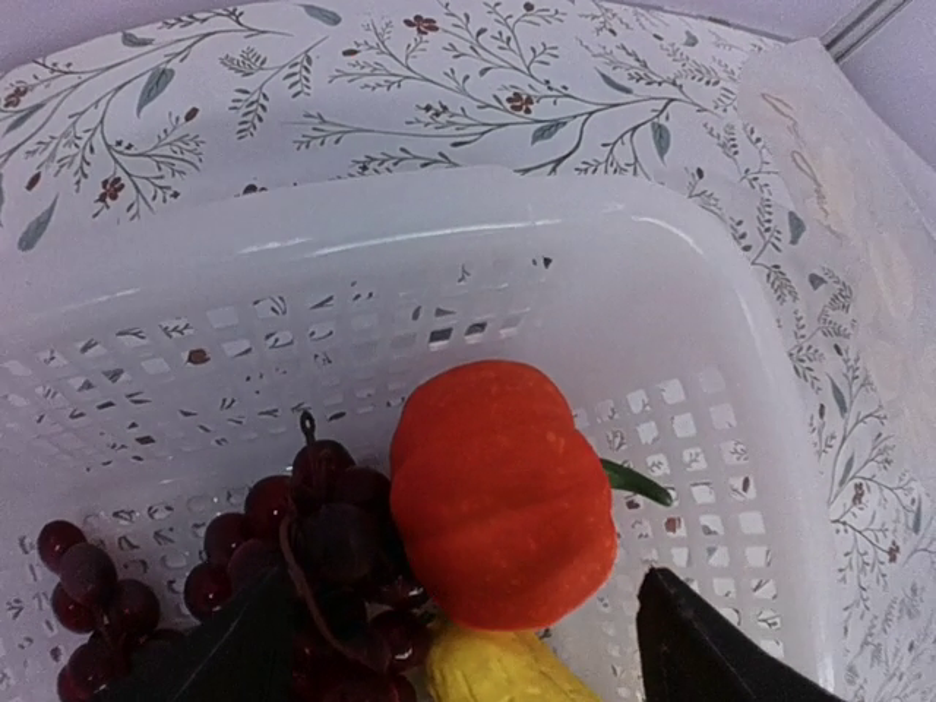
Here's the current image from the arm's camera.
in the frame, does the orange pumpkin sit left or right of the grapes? Right.
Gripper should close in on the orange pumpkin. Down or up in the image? Up.
